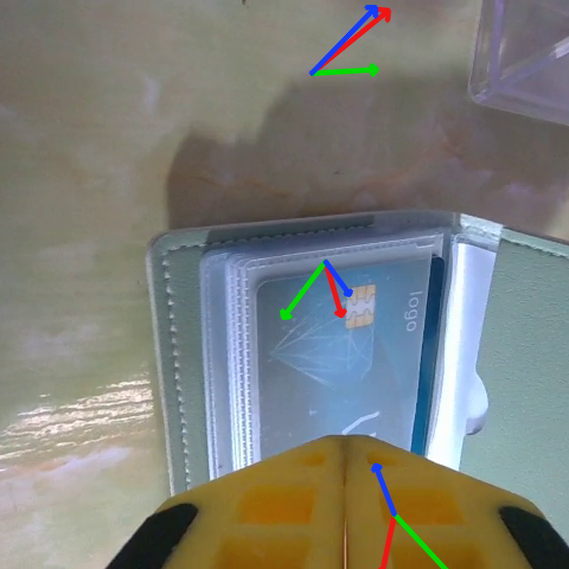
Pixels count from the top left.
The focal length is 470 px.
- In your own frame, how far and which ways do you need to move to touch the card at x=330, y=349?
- 4 millimetres to the left; 4 millimetres up; 21 millimetres forward
